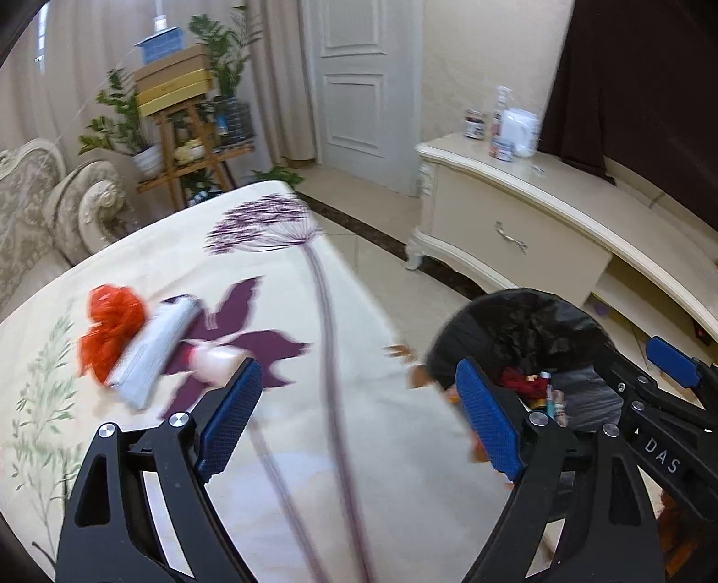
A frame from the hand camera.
Prompt: Give the depth of the grey tube at pixel 151,351 relative to the camera.
[A] 65.1 in
[B] 29.7 in
[C] 6.2 in
[D] 13.6 in
Response: [C]

Prompt: depth from camera for the wooden plant stand at pixel 169,161
[A] 100.9 in
[B] 49.3 in
[C] 34.4 in
[D] 70.5 in
Response: [C]

Prompt: I'd like to know which is nearer the camera: the small white bottle at pixel 218,361 or the bin at pixel 520,326.
[A] the small white bottle
[B] the bin
Response: [A]

Prompt: Which one is closer up, the point at 410,371 or the point at 425,265?
[A] the point at 425,265
[B] the point at 410,371
Response: [B]

Prompt: Check which of the point at 143,360 and the point at 494,437 is farther from the camera.
[A] the point at 494,437
[B] the point at 143,360
Response: [B]

Prompt: please estimate depth for the point at 329,258
[A] 9.0 in
[B] 4.8 in
Response: [A]

